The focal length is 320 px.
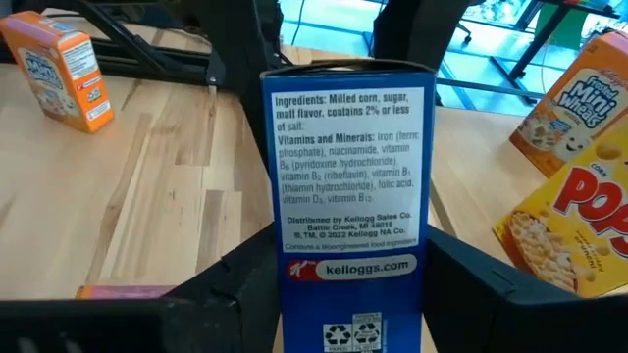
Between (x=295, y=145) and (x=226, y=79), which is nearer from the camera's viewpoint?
(x=295, y=145)

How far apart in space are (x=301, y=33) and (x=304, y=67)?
8.436 feet

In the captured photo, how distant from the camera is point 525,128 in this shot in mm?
341

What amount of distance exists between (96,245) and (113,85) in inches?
11.07

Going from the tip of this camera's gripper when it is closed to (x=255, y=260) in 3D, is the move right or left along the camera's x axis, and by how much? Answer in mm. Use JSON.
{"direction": "left", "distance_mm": 26}

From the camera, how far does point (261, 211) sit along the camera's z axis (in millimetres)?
398

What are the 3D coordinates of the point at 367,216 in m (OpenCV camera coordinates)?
(0.012, 0.010, 0.083)

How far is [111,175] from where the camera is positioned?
0.383 m

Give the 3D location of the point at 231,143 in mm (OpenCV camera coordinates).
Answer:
(-130, -48, 463)

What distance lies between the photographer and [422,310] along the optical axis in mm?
92

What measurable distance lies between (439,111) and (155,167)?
0.355m

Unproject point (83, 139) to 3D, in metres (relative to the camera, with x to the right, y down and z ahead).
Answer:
(-0.306, -0.048, 0.408)

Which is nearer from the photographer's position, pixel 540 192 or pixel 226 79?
pixel 540 192

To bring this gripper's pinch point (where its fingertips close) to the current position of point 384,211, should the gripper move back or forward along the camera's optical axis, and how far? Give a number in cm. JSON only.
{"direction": "back", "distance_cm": 2.6}

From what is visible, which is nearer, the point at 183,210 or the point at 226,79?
the point at 183,210

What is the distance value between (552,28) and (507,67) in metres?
0.426

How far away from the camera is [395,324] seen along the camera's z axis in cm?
9.2

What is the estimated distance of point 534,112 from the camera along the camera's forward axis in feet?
1.081

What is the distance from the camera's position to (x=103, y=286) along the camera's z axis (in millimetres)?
292

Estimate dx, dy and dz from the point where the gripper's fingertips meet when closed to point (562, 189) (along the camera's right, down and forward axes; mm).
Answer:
(149, -10, 99)

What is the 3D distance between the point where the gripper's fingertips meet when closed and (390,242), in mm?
25

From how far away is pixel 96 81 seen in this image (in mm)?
387

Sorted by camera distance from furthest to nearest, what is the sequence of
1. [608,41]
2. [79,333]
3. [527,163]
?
[527,163] → [608,41] → [79,333]

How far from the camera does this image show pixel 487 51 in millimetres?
3071

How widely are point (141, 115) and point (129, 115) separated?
1.6 centimetres

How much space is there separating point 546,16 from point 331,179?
144.59 inches

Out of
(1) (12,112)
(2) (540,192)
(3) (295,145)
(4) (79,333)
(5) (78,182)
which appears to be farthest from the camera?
(1) (12,112)
